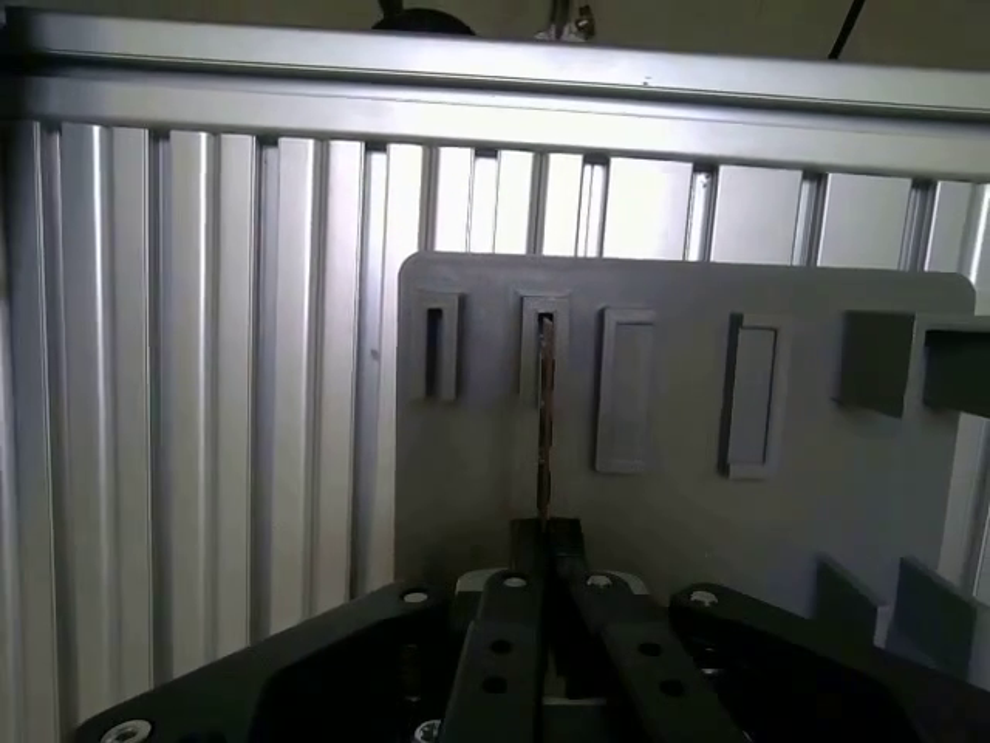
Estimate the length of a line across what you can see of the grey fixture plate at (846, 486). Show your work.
Physical size ≈ 20.6 cm
Edge pixels: (398, 422), (953, 446)
Apparent size = √((953 − 398)² + (446 − 422)²) = 556 px
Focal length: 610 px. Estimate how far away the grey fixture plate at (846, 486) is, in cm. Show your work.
Depth = focal length × physical size ÷ apparent size = 610 × 20.6 ÷ 556 = 22.6 cm
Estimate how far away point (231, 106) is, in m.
0.219
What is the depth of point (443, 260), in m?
0.217
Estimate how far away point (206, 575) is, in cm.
24.2
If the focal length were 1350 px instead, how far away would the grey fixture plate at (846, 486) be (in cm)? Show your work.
Depth = focal length × physical size ÷ apparent size = 1350 × 20.6 ÷ 556 = 50.0 cm
